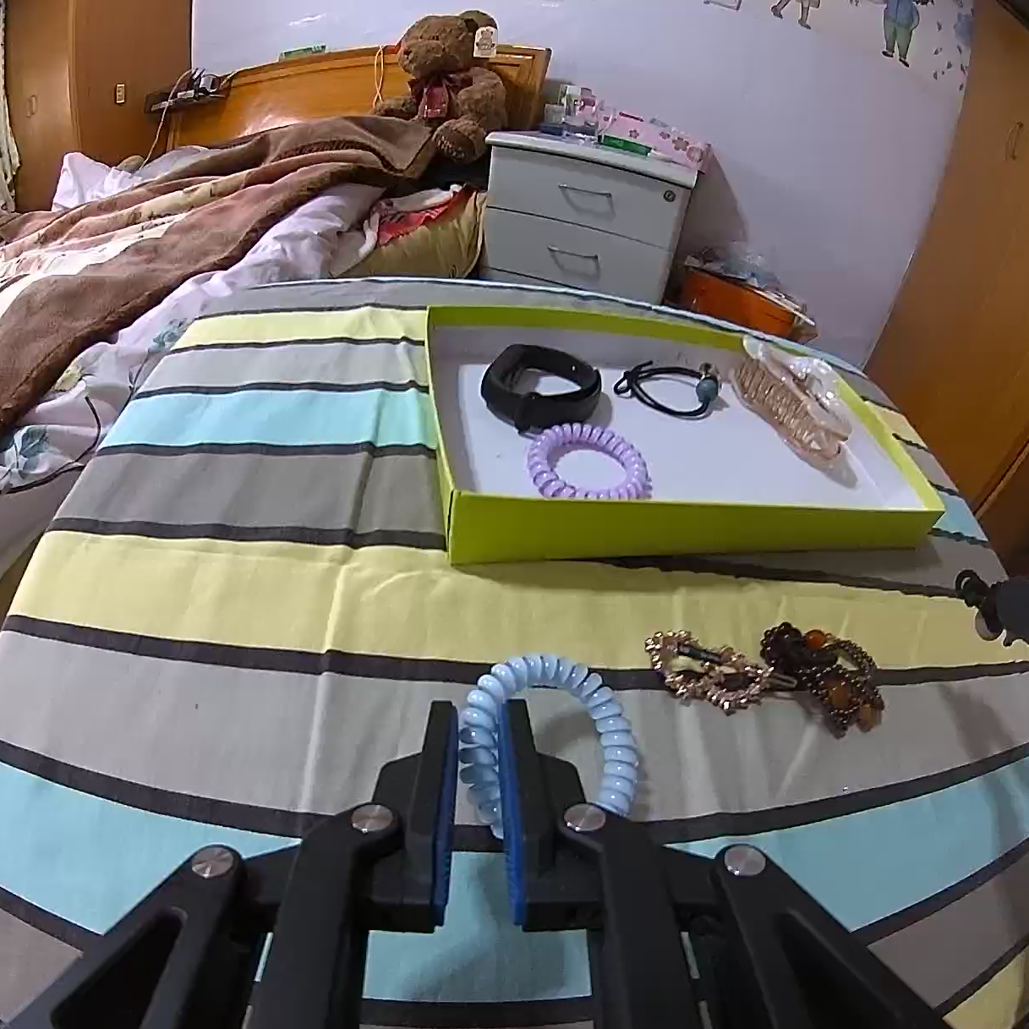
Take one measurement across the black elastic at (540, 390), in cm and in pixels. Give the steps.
Real size ≈ 5.3 cm
Endpoints: (485, 372), (594, 409)
Size in the image = √((594 - 485)² + (409 - 372)²) = 115 px
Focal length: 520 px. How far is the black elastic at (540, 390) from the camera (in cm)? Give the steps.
Depth = focal length · real size / size in the image = 520 · 5.3 / 115 = 24.0 cm
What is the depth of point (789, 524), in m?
0.186
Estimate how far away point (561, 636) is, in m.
0.173
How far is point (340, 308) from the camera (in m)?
0.309
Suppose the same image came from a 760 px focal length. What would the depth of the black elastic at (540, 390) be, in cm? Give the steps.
Depth = focal length · real size / size in the image = 760 · 5.3 / 115 = 35.0 cm
